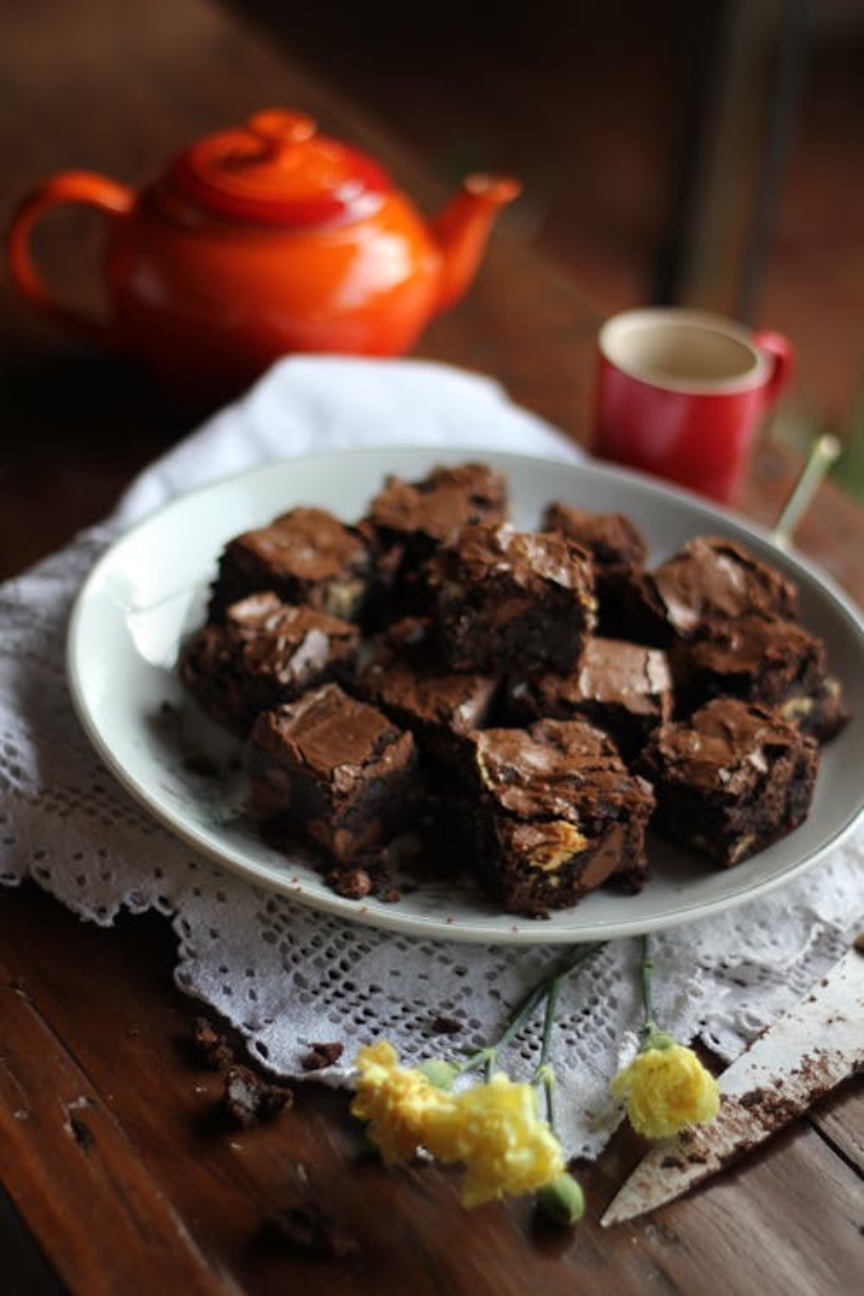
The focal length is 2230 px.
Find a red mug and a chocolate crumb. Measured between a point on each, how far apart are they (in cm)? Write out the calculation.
Red mug: at (686, 394), depth ≈ 84.4 cm
Chocolate crumb: at (310, 1231), depth ≈ 61.0 cm
Difference across the image ≈ 28.6 cm
Depth difference = 84.4 − 61.0 = 23.4 cm
Straight-line distance = √(difference across the image² + depth difference²) = √(28.6² + 23.4²) = 37.0 cm
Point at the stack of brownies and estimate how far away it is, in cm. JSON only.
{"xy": [512, 692], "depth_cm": 72.1}
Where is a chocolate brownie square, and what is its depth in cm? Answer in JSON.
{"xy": [555, 814], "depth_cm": 66.5}
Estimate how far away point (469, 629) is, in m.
0.711
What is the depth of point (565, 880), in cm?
66.8
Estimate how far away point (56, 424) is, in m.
0.902
